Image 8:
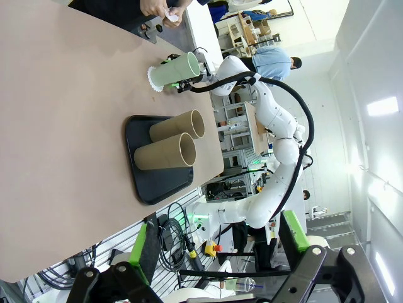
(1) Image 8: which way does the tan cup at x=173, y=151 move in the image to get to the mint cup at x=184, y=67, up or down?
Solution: Up.
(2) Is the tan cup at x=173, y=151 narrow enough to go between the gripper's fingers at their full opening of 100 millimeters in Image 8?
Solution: Yes.
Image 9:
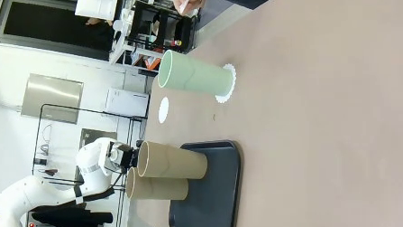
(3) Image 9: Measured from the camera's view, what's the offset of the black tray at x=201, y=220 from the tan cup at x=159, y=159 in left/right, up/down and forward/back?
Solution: Right by 104 millimeters; down by 149 millimeters; forward by 46 millimeters.
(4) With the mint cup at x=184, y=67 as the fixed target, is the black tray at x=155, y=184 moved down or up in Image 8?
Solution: Up.
